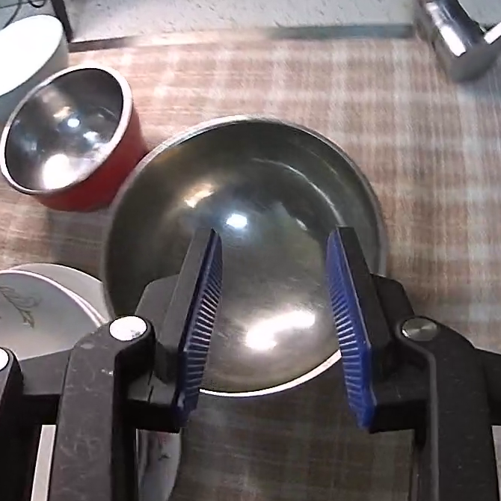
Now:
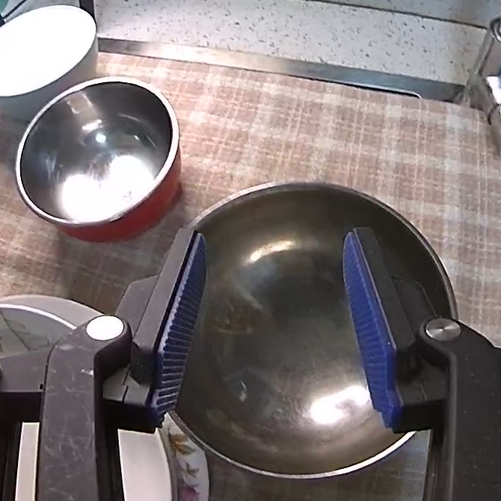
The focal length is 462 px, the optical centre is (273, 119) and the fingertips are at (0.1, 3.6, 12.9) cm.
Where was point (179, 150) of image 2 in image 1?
[137, 117]
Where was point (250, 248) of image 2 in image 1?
[198, 189]
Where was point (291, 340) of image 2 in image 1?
[247, 269]
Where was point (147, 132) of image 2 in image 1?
[107, 107]
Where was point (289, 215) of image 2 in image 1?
[232, 154]
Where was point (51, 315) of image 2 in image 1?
[37, 275]
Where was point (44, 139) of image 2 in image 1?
[24, 129]
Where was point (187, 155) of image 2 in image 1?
[152, 125]
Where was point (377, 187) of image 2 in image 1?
[327, 126]
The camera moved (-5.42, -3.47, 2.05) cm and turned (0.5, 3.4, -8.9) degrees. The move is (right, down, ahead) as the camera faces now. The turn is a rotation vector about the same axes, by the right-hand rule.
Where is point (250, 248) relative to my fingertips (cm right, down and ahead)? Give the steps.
Same point in image 1: (198, 189)
Lens distortion: small
Corrected for the turn = (198, 189) rotated by (-0.5, -3.4, 8.9) degrees = (159, 179)
Disparity in x = 159 − 250 = -91 px
Pixels from centre = 159 − 273 = -114 px
Depth = (focal length × move right − pixels from centre × move ahead) ÷ disparity = (462 × (-5.42) − (-114) × 2.05) ÷ (-91) = (-2504.04 − (-233.7)) ÷ (-91) = -2270.34 ÷ (-91) = 24.9 cm
Right of the camera ≈ -1.3 cm
Down from the camera ≈ 7.1 cm
From the fingertips = (right, down, depth) − fingertips = (-1.3, 7.1, 24.9) − (0.1, 3.6, 12.9) = (-1.4, 3.5, 12.0) cm
Between the fingers? no
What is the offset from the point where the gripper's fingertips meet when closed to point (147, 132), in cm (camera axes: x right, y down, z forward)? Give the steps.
Same point in image 1: (107, 107)
Lens distortion: small
Corrected for the turn = (107, 107) rotated by (-0.5, -3.4, 8.9) degrees = (79, 83)
Disparity in x = 79 − 147 = -68 px
Pixels from centre = 79 − 273 = -194 px
Depth = (focal length × move right − pixels from centre × move ahead) ÷ disparity = (462 × (-5.42) − (-194) × 2.05) ÷ (-68) = (-2504.04 − (-397.7)) ÷ (-68) = -2106.34 ÷ (-68) = 31.0 cm
Right of the camera ≈ -8.6 cm
Down from the camera ≈ 0.9 cm
From the fingertips = (right, down, depth) − fingertips = (-8.6, 0.9, 31.0) − (0.1, 3.6, 12.9) = (-8.7, -2.7, 18.1) cm
Between the fingers? no
